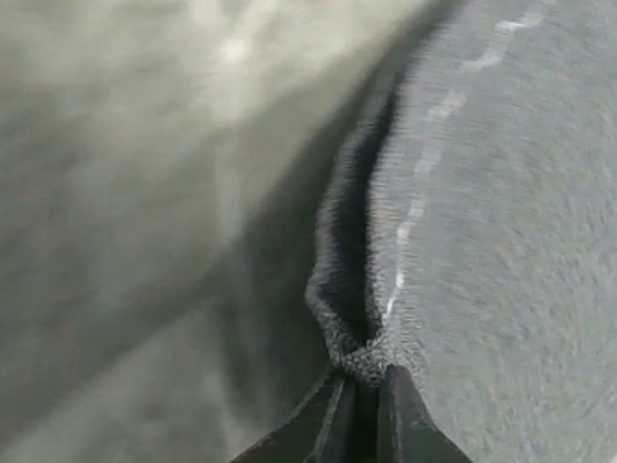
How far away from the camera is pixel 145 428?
170mm

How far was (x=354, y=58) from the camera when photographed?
18.9 centimetres

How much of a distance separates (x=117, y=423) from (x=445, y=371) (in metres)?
0.11

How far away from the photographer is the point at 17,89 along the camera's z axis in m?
0.14

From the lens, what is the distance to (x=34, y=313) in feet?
0.48

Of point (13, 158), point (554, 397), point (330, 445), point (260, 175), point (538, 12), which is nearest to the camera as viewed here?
point (330, 445)

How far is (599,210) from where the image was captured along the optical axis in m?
0.29

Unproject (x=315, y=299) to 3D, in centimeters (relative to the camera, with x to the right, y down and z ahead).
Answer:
(0.2, 1.7, 18.7)

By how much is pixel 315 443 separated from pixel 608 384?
0.888 feet

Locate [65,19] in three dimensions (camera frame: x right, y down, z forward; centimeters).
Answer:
(-4.3, -3.8, 14.1)

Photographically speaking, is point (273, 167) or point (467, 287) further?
point (467, 287)

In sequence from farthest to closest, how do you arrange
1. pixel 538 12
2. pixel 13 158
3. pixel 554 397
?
1. pixel 554 397
2. pixel 538 12
3. pixel 13 158

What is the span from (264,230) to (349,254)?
25 mm

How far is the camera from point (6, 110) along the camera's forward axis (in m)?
0.14

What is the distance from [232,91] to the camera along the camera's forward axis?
16.7 cm

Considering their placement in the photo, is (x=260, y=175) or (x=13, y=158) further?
(x=260, y=175)

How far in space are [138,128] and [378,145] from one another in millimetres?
69

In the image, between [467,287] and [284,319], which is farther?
[467,287]

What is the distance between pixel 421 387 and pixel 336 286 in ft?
0.20

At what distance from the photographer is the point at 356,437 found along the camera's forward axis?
5.42 inches

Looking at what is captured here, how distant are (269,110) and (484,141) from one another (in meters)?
0.08

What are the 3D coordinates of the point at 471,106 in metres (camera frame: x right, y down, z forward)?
(0.050, -0.038, 0.221)

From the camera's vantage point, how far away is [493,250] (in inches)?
9.57
